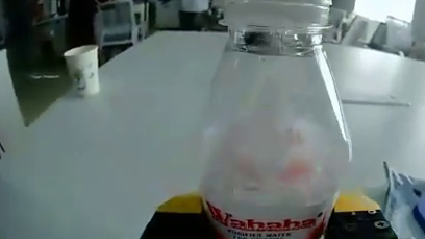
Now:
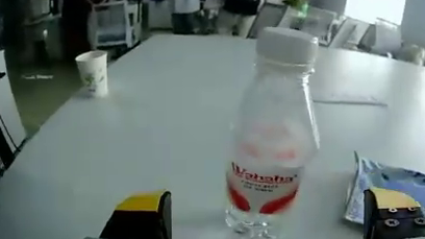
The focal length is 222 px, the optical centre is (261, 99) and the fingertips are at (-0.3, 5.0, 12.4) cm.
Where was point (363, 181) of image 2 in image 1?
[394, 199]
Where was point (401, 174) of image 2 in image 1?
out of view
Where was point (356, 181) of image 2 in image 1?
[388, 200]
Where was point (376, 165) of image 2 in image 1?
[407, 179]
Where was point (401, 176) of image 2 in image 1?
out of view
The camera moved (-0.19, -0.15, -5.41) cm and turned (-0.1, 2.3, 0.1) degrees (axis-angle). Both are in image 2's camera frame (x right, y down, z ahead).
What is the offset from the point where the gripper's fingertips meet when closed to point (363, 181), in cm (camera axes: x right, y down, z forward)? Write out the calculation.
In image 1: (394, 199)
Lens distortion: too large to triangulate
Depth by eye: about 24.1 cm
Right of the camera: about 12.6 cm
Down from the camera: about 10.1 cm
Offset = (right, down, depth) - fingertips = (12.6, 10.1, 24.1) - (-0.3, 5.0, 12.4) = (12.9, 5.1, 11.7) cm
Would the fingertips close on that exact spot? no
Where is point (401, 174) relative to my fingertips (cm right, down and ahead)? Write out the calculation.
In image 1: out of view, so can't triangulate
Depth by eye: about 25.5 cm
Right of the camera: about 19.9 cm
Down from the camera: about 10.6 cm
Offset = (right, down, depth) - fingertips = (19.9, 10.6, 25.5) - (-0.3, 5.0, 12.4) = (20.2, 5.6, 13.1) cm
Would the fingertips close on that exact spot? no
